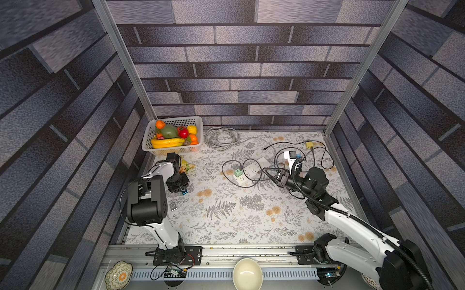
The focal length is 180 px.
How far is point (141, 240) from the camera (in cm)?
79.7
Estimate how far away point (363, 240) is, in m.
0.475
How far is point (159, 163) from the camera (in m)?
0.706
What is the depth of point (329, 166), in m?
1.050
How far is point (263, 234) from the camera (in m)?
0.813
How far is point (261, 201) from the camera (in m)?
0.917
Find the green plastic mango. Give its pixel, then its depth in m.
(168, 131), 1.101 m
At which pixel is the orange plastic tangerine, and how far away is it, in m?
(160, 124), 1.107 m
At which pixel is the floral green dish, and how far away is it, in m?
(118, 277), 0.700 m
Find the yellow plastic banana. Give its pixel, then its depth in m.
(158, 143), 1.074 m
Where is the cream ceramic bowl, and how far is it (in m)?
(247, 274), 0.711 m
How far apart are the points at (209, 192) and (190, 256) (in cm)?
29.9
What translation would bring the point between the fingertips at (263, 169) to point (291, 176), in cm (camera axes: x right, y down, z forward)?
9.8, 1.8, -5.3
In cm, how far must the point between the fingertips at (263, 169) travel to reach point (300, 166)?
14.5
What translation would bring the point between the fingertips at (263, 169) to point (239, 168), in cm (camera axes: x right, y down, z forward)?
-9.0, 1.9, 21.8
